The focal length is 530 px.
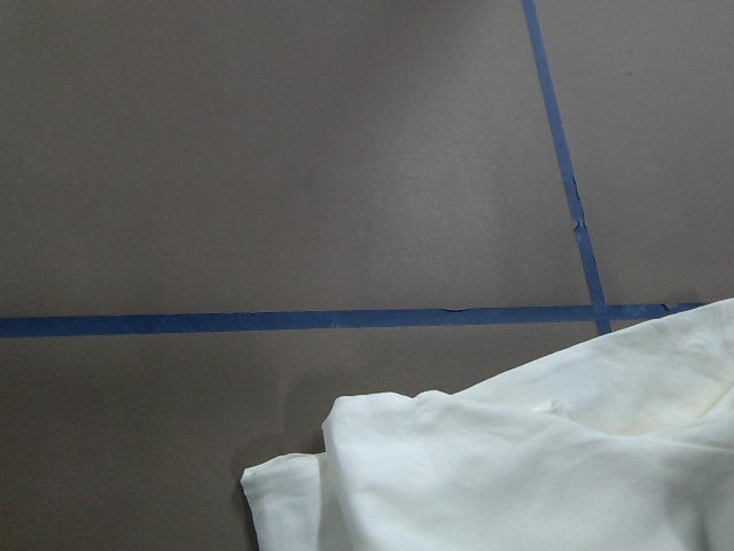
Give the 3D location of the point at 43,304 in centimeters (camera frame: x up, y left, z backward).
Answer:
(-1.3, 16.4, -26.9)

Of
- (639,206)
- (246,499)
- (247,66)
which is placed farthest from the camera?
(639,206)

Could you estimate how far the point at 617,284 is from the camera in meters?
0.34

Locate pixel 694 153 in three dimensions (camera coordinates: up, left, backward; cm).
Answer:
(9.2, -24.0, -39.1)

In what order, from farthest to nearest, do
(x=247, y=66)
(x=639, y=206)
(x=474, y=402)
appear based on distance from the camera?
(x=639, y=206) → (x=247, y=66) → (x=474, y=402)

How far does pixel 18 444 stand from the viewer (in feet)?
0.81

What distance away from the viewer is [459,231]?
0.33m

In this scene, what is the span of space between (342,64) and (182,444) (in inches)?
9.95

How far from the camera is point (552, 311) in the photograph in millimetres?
324

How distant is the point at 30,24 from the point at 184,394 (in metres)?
0.24

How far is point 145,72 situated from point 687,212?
370 millimetres

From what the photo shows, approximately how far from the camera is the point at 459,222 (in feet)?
1.09

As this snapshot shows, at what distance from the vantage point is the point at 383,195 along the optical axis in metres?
0.33

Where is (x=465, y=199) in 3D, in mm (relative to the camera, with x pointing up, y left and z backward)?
(50, -62, -338)

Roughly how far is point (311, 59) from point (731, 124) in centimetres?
32.3

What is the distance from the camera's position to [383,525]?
0.25 metres

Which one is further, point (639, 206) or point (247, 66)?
point (639, 206)

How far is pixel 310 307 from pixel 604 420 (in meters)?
0.18

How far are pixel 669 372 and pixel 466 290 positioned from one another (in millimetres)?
129

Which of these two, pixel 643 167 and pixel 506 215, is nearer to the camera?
pixel 506 215

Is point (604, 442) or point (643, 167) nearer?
point (604, 442)

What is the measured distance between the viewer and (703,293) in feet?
1.15

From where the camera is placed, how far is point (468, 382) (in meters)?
0.30
